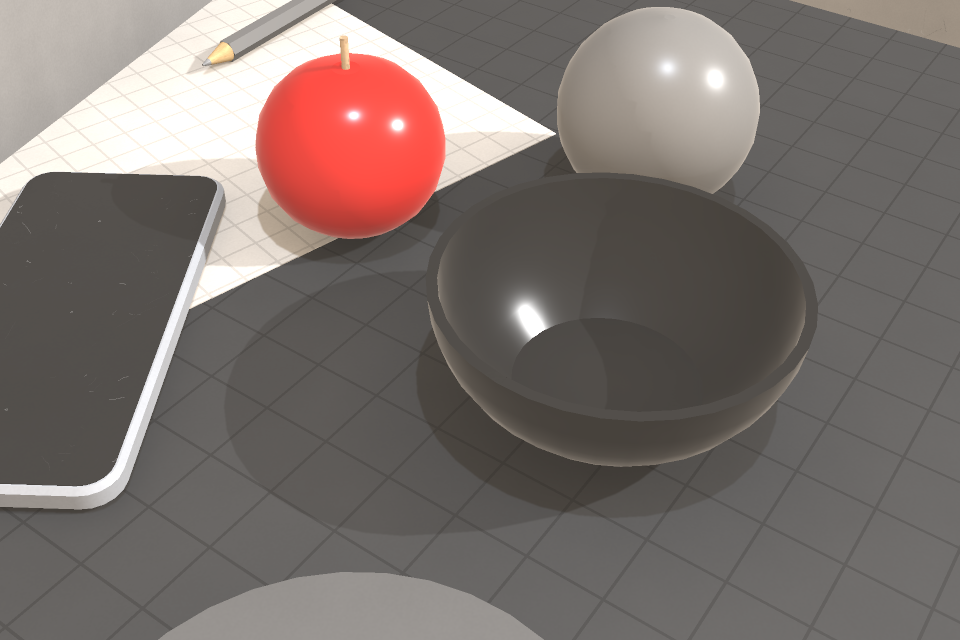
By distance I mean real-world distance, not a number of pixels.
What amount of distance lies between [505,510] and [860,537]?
0.089m

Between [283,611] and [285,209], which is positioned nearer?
[283,611]

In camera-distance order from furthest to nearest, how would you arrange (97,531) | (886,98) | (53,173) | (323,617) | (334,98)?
(886,98)
(53,173)
(334,98)
(97,531)
(323,617)

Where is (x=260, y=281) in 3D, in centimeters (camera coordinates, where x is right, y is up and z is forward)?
(-7.0, 1.2, 34.7)

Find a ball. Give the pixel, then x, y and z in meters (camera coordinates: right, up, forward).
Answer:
[659, 100], at (0.054, 0.067, 0.332)

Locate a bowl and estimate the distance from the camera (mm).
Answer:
(619, 315), 329 mm

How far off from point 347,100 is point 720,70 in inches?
4.50

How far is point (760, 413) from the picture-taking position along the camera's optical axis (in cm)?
26.4

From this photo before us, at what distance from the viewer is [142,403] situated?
0.967ft

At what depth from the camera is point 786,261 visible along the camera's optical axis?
295mm

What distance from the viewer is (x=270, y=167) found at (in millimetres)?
337

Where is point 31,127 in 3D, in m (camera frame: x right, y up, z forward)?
(-0.166, 0.071, 0.405)

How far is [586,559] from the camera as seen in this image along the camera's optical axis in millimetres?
268

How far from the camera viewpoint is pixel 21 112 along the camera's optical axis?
1.307 feet

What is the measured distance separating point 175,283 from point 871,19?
1.743ft

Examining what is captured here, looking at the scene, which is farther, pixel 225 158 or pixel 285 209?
pixel 225 158

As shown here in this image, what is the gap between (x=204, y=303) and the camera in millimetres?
339

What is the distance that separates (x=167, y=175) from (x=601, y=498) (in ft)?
0.632

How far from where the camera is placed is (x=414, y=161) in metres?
0.335
